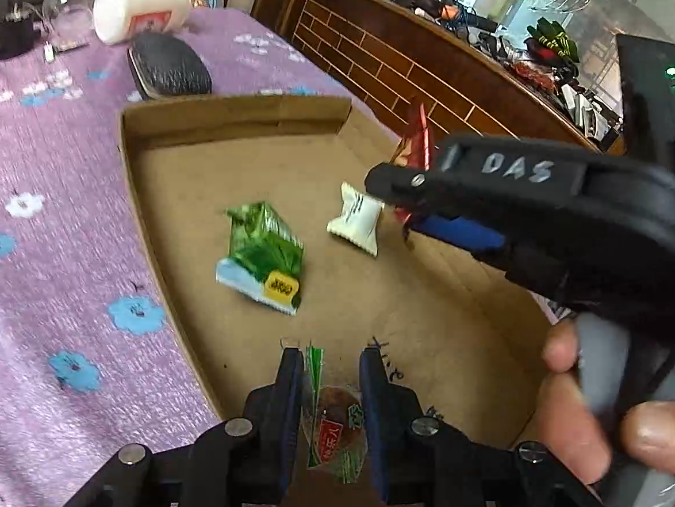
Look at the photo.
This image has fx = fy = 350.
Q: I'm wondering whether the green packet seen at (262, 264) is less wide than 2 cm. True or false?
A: false
